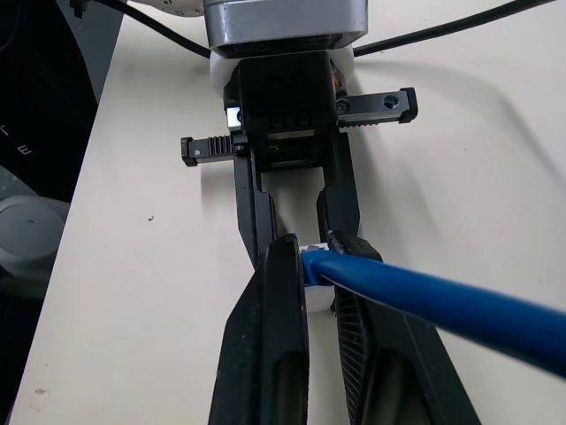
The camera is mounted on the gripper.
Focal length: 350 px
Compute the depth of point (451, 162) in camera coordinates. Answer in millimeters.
Depth: 198 mm.
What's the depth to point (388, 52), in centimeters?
Estimated at 23 cm.
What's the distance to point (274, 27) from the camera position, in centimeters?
The camera is 8 cm from point (274, 27).
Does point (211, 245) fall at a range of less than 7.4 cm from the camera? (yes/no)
No
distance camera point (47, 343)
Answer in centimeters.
Roughly 16 cm from the viewpoint.
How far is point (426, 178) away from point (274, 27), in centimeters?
Roughly 14 cm.
